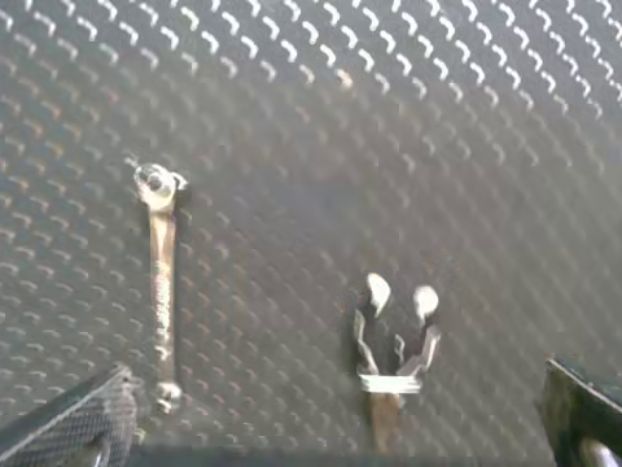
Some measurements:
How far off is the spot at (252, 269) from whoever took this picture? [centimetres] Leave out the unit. 32.4
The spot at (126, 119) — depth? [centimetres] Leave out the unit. 29.1
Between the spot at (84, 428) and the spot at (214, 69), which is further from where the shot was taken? spot at (214, 69)
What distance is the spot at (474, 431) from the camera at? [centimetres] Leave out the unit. 37.5
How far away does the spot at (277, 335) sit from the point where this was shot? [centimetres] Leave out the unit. 34.0
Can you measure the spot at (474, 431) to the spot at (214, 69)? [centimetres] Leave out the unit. 37.2
